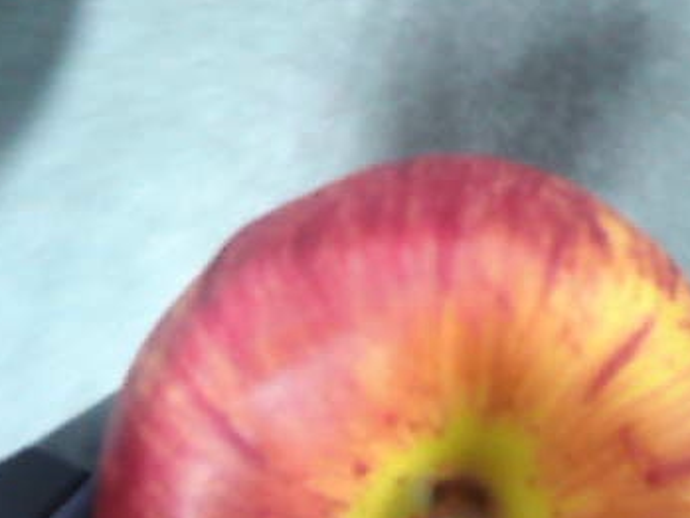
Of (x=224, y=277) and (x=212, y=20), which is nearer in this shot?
(x=224, y=277)

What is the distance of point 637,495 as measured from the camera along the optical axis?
8.8cm

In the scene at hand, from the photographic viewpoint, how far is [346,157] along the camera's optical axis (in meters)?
0.168

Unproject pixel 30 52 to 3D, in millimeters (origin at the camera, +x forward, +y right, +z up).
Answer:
(175, -59, 39)

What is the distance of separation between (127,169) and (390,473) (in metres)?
0.106

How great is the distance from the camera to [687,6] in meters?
0.149

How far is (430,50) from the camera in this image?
0.160 metres

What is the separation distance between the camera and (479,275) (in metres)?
0.088

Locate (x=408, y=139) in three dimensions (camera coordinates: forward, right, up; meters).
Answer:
(0.165, 0.012, 0.022)

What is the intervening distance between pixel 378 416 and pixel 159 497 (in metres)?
0.023

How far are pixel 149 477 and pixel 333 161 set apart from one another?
87 mm

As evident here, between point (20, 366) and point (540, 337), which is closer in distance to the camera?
point (540, 337)

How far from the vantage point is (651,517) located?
88 millimetres

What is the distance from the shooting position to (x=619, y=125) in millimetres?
157

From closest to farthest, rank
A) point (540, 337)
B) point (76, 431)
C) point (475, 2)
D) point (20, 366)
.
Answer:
point (540, 337) → point (76, 431) → point (475, 2) → point (20, 366)

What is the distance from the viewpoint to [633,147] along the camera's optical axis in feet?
0.515

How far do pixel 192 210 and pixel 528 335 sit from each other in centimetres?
10.3

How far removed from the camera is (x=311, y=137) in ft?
0.553

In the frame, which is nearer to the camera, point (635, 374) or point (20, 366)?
point (635, 374)

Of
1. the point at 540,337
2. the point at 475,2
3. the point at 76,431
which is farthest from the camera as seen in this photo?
the point at 475,2

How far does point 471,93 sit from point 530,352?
84 mm

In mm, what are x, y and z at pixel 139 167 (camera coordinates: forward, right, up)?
(177, -39, 18)
